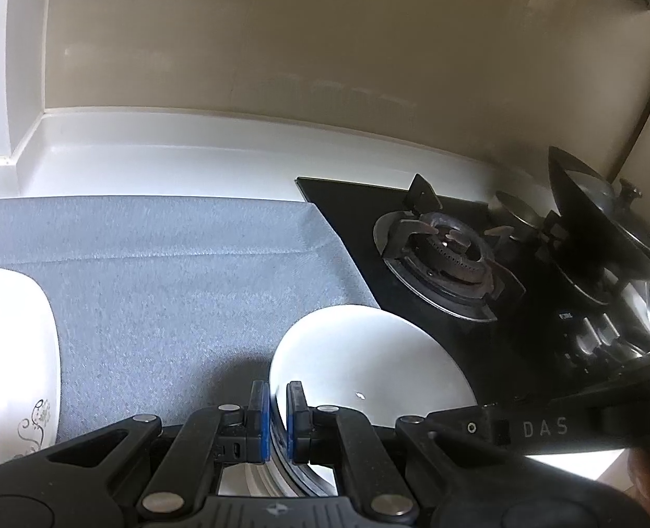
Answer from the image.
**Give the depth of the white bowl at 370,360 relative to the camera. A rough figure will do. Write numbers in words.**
Twenty-one centimetres.

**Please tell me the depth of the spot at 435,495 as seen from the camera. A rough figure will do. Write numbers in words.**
Six centimetres.

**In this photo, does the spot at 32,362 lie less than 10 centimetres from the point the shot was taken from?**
No.

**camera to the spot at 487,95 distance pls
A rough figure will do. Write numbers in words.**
Sixty-seven centimetres.

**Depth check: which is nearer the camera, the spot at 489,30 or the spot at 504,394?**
The spot at 504,394.

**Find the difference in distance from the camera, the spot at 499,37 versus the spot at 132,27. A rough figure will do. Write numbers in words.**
Nineteen centimetres.

